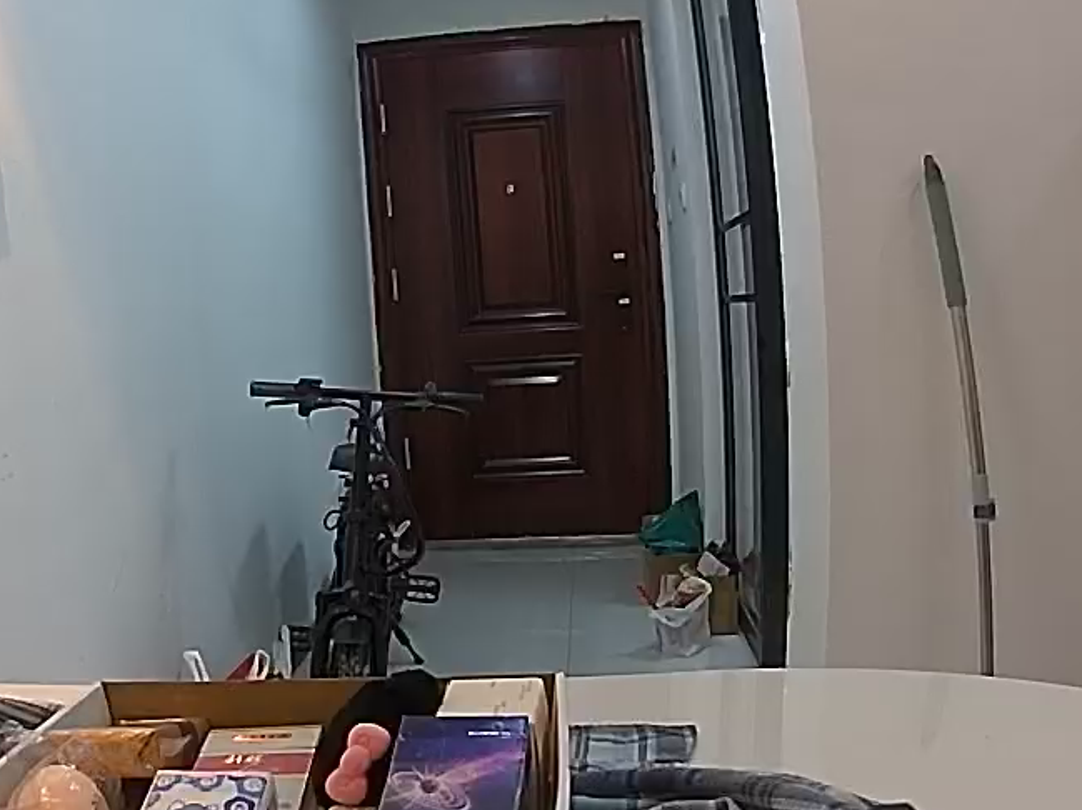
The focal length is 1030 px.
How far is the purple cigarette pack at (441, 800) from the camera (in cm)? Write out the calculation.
Real span ≈ 4.9 cm
Edge pixels: (383, 795), (519, 807)
Span in the image = √((519 − 383)² + (807 − 795)²) = 137 px
Depth = focal length × real span ÷ span in the image = 1030 × 4.9 ÷ 137 = 36.8 cm
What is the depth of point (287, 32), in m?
3.10
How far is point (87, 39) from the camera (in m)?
1.76
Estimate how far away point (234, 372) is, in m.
2.58
